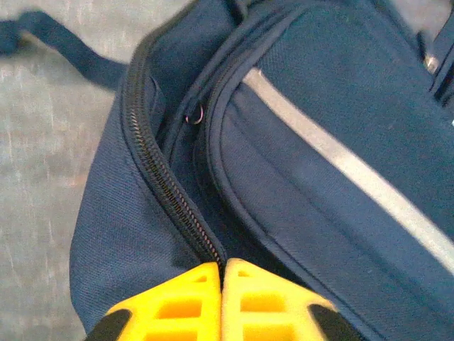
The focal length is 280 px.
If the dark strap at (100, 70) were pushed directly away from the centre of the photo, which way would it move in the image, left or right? left
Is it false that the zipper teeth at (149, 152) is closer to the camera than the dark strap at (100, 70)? no
